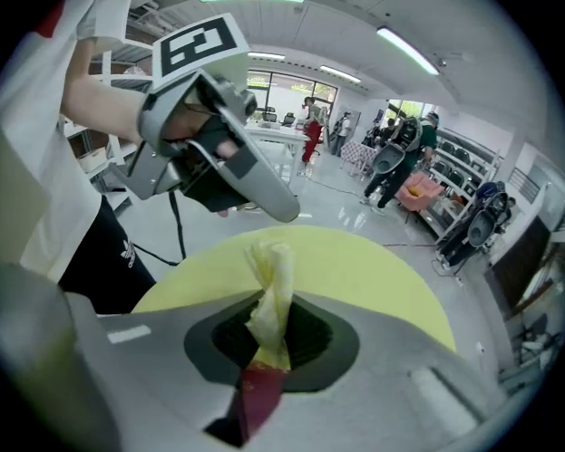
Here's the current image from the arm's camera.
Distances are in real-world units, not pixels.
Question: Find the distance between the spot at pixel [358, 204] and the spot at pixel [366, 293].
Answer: Close to 216.1 cm.

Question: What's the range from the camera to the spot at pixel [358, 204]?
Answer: It's roughly 201.2 cm from the lens.

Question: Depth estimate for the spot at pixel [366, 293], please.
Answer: The depth is 19.4 cm.

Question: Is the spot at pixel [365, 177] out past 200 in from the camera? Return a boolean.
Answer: false

